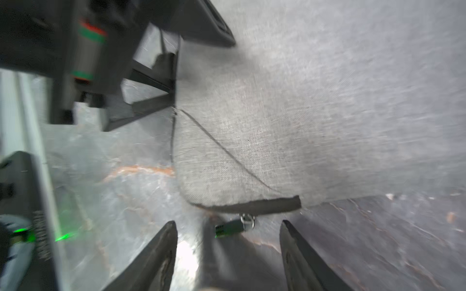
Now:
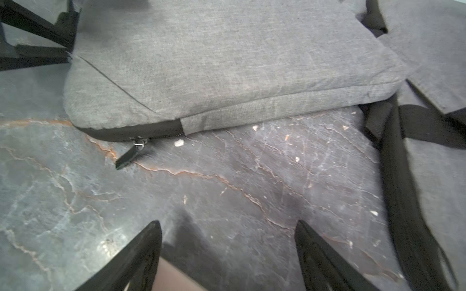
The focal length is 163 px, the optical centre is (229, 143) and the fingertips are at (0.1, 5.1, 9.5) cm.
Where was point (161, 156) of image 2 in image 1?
[263, 224]
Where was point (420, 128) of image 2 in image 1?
out of view
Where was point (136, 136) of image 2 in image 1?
[245, 213]
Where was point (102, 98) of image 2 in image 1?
[212, 170]
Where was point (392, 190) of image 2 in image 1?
out of view
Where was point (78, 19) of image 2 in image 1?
[176, 64]
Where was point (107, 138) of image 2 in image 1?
[214, 210]
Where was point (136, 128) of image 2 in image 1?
[246, 206]
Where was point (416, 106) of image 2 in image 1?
out of view
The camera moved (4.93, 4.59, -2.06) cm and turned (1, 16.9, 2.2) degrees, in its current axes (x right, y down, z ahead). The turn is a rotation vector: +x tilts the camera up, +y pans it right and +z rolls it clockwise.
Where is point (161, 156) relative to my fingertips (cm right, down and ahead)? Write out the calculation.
Match in image 1: (263, 224)
Lens distortion: small
With the camera's turn undone = (263, 224) rotated by (-1, -16.9, -2.2) degrees = (218, 225)
Parallax in y = 225 − 156 = 69 px
Pixels from centre = 225 − 143 = 82 px
Depth = (focal length × move down − pixels from centre × move ahead) / parallax = (163 × 4.59 − 82 × (-2.06)) / 69 = (748.17 − (-168.92)) / 69 = 917.09 / 69 = 13.3 cm
Right of the camera = (x − centre x) × depth / focal length = (161 − 229) × 13.3 / 163 = -5.5 cm
Down from the camera = (y − centre y) × depth / focal length = (156 − 143) × 13.3 / 163 = 1.1 cm
Offset = (right, down, depth) − fingertips = (-5.5, 1.1, 13.3) − (0.1, 5.1, 9.5) = (-5.6, -4.0, 3.8) cm
Between the fingers? no
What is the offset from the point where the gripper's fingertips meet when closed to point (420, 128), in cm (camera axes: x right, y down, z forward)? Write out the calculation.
Match in image 1: out of view, so can't triangulate
Depth ≈ 14.5 cm
Right of the camera = (x − centre x) × depth / focal length = (420 − 229) × 14.5 / 163 = 17.0 cm
Down from the camera = (y − centre y) × depth / focal length = (128 − 143) × 14.5 / 163 = -1.3 cm
Offset = (right, down, depth) − fingertips = (17.0, -1.3, 14.5) − (0.1, 5.1, 9.5) = (16.9, -6.4, 5.0) cm
Between the fingers? no
